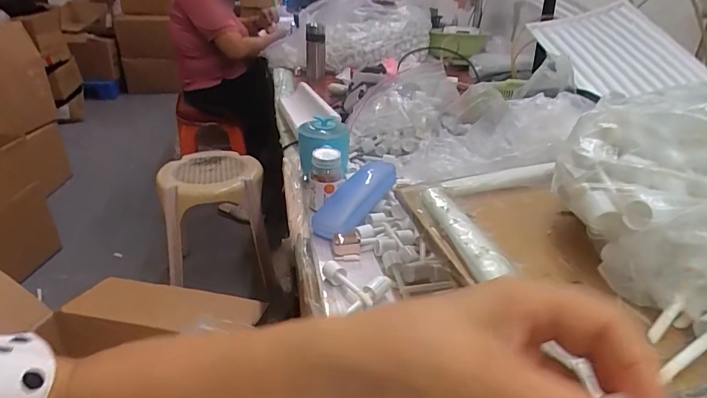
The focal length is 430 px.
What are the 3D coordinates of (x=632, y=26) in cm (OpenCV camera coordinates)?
(75.6, -46.7, 115.0)

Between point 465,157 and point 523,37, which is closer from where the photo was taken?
point 465,157

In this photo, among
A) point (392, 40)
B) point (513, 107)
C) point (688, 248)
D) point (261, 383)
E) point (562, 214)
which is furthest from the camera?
point (392, 40)

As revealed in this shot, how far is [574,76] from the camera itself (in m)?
0.642

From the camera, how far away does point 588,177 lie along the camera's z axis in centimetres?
30.5

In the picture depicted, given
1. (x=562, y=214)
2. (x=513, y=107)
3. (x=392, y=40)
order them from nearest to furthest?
1. (x=562, y=214)
2. (x=513, y=107)
3. (x=392, y=40)

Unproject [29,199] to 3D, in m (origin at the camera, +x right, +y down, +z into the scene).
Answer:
(-1.317, 0.001, 1.726)

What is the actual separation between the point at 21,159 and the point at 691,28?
2.321 meters

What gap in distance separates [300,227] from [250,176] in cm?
92.3

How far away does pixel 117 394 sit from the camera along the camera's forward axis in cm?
22.2

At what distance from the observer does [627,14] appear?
110.9 cm

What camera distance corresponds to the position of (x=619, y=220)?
29.0cm

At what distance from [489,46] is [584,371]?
5.563ft

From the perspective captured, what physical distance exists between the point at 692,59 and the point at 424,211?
1239mm

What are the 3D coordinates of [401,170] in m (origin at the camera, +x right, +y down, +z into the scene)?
(0.076, -0.045, 0.678)

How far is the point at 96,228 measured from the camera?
6.116 ft

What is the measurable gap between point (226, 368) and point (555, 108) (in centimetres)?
49.3

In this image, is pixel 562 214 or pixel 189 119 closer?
pixel 562 214

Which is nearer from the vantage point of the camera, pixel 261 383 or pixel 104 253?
pixel 261 383

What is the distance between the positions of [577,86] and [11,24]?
253.2 cm

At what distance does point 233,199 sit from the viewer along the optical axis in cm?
138.0

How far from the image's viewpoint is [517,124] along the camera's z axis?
1.844ft

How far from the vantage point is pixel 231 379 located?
204 millimetres
